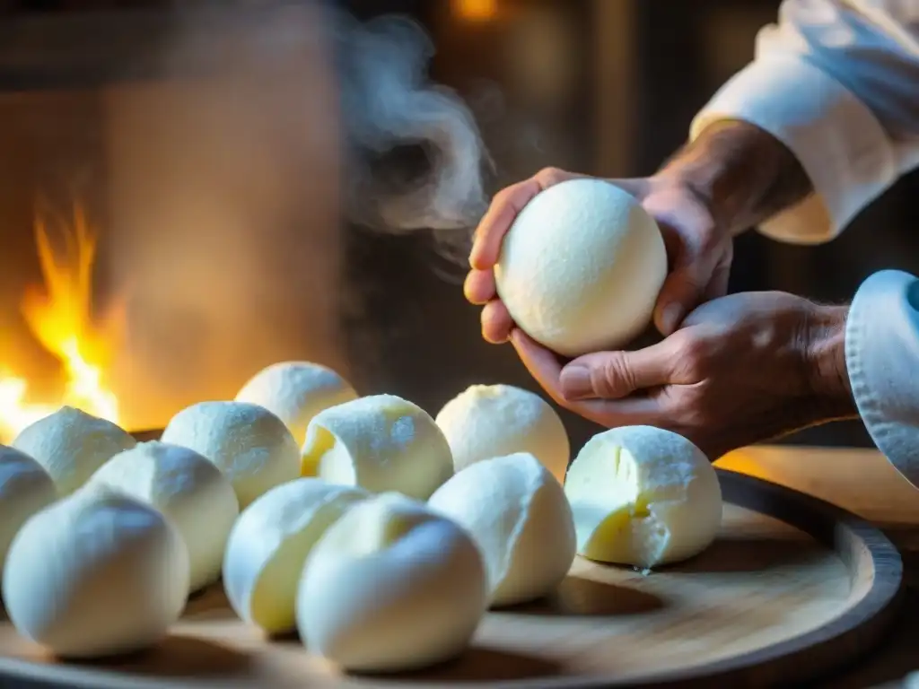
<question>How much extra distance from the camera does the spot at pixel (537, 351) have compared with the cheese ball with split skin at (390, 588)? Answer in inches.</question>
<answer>12.6 inches.</answer>
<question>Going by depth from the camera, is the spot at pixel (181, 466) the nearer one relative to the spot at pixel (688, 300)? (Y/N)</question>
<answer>Y.</answer>
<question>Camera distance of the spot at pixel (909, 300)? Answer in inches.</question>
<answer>39.3 inches.</answer>
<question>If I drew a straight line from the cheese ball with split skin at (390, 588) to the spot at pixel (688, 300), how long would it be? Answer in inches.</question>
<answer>14.2 inches.</answer>
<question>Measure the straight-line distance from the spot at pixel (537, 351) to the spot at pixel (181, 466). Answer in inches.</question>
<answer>11.5 inches.</answer>
